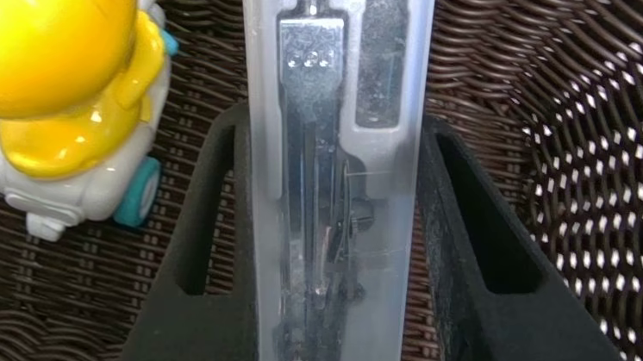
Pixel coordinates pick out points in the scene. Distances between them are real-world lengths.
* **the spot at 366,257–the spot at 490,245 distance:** 45 mm.
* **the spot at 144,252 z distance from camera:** 209 mm.
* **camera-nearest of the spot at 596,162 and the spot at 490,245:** The spot at 490,245.
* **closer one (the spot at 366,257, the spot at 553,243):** The spot at 366,257.
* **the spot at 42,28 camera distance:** 107 mm.
